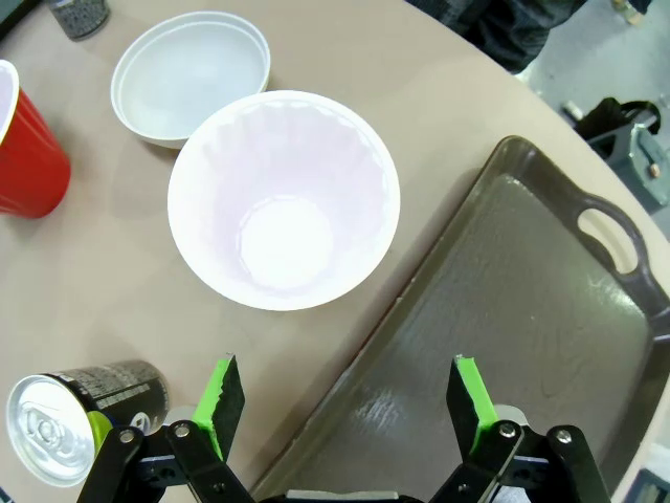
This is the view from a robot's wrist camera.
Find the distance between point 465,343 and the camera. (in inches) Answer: 10.2 in
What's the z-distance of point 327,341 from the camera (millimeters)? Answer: 250 mm
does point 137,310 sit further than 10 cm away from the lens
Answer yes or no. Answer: Yes
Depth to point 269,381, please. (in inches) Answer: 9.5 in
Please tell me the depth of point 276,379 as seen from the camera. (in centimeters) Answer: 24.1 cm
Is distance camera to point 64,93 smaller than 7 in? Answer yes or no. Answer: No
